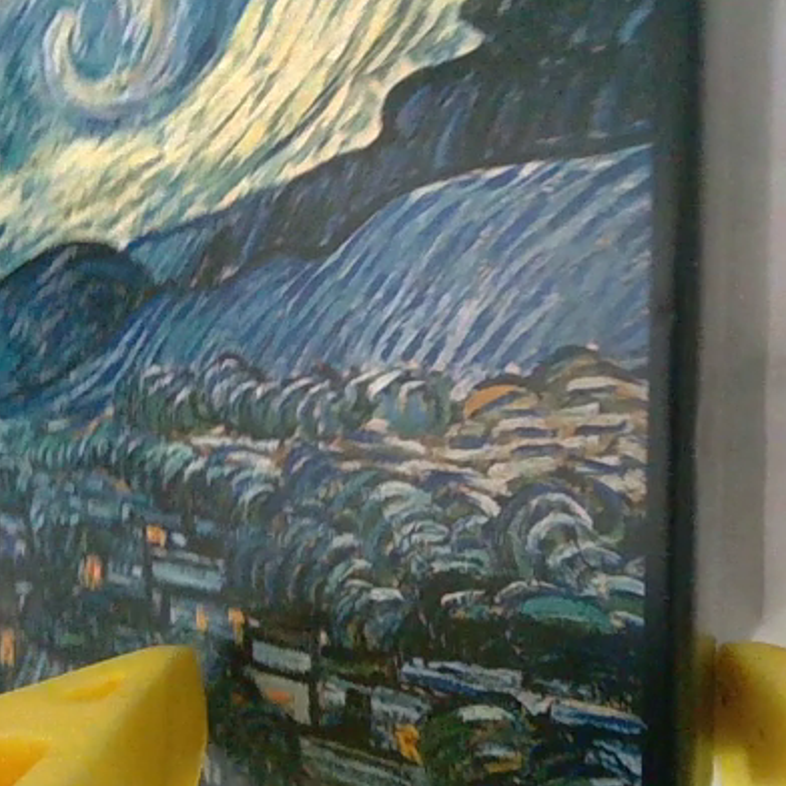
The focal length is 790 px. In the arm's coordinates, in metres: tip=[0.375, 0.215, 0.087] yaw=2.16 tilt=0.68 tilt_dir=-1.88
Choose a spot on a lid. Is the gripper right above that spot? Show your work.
Lid: at (309, 307)
Going straight down, the gripper lands at: (452, 686)
Offset right in the image ≈ -0.010 m
Offset up in the image ≈ 0.044 m
Image right, in the arm's axes = (cos(yaw), sin(yaw)) = (cos(2.16), sin(2.16)) = (-0.556, 0.831)
Image up, in the arm's axes = (-sin(yaw), cos(yaw)) = (-0.831, -0.556)
Move = offset right × image right + offset up × image up = -0.010 × (-0.556, 0.831) + 0.044 × (-0.831, -0.556) = (-0.031, -0.033) m
Target = tip + move = (0.375, 0.215) + (-0.031, -0.033) = (0.344, 0.182) m
Length of the move = √((-0.031)² + (-0.033)²) = 0.045 m
Lined up (within 0.02 m)? 0.045 ≥ 0.02, so no
